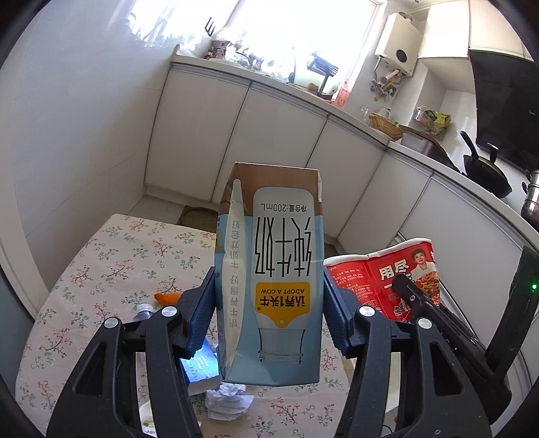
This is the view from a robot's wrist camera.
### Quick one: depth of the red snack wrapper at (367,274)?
The red snack wrapper at (367,274) sits about 18.2 cm away.

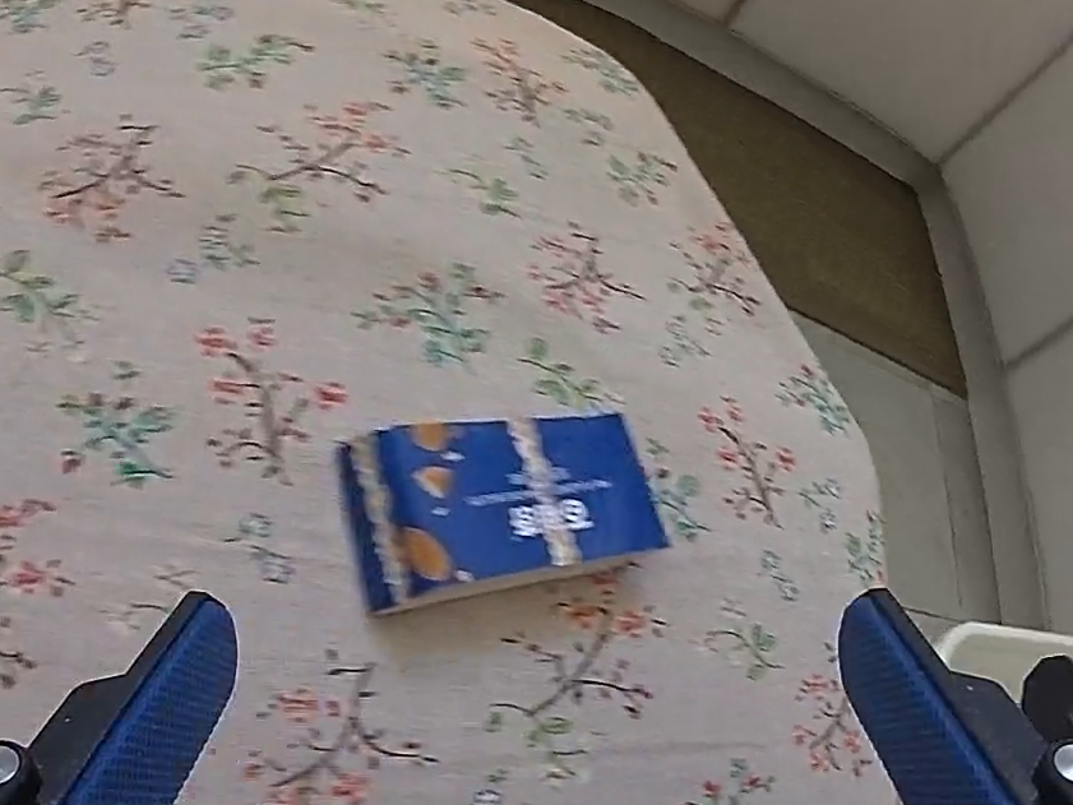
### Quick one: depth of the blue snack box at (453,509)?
The blue snack box at (453,509) sits about 24.4 cm away.

